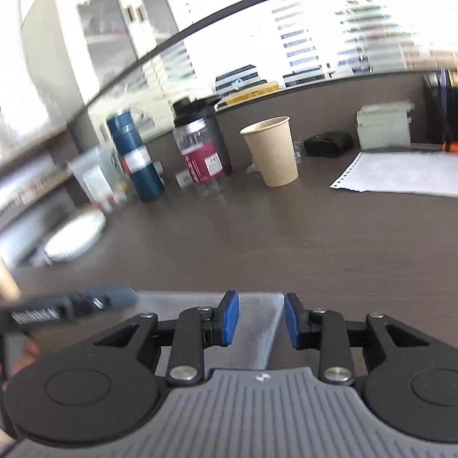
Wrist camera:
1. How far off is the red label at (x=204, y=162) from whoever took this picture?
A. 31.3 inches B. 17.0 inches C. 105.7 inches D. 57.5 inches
B
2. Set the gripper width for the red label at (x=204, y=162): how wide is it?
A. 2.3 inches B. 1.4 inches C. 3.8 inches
A
